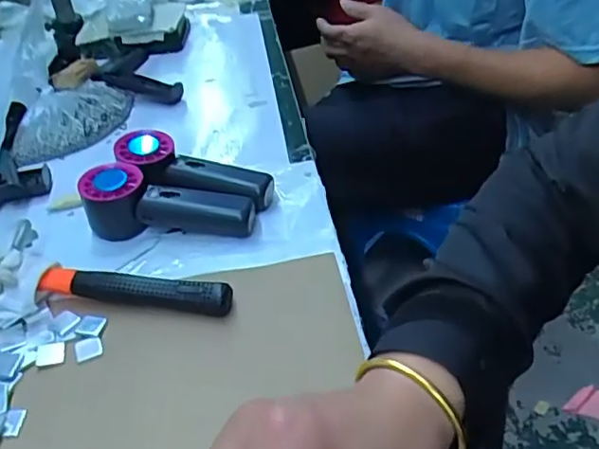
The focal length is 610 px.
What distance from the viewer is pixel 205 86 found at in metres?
0.849

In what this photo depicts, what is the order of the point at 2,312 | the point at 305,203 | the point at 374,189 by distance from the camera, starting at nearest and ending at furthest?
the point at 2,312 < the point at 305,203 < the point at 374,189

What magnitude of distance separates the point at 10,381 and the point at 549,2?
71.4 centimetres

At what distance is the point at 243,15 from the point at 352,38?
25.0cm

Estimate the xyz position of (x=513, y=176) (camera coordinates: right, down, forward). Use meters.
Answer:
(0.136, -0.030, 0.385)

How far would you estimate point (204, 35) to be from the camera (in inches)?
37.79

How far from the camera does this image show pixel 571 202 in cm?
34.5

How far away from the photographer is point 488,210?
369 mm

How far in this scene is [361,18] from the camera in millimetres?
841

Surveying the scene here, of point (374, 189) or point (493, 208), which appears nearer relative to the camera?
point (493, 208)

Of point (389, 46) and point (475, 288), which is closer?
point (475, 288)

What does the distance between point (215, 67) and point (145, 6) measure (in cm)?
14.6

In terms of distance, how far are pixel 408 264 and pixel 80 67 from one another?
866mm

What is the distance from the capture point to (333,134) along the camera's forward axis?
3.143ft

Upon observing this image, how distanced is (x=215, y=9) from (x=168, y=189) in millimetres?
577

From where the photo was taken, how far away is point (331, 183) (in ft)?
3.315

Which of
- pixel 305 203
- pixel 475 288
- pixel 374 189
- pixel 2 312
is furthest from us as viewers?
pixel 374 189

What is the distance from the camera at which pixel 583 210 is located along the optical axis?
0.337 m

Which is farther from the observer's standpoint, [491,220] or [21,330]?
[21,330]

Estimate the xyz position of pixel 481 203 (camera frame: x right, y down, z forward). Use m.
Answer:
(0.113, -0.013, 0.377)

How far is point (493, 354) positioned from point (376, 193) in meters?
0.704

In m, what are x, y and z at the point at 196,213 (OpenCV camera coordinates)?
(-0.093, -0.010, 0.550)

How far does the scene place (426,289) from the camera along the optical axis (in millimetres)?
335
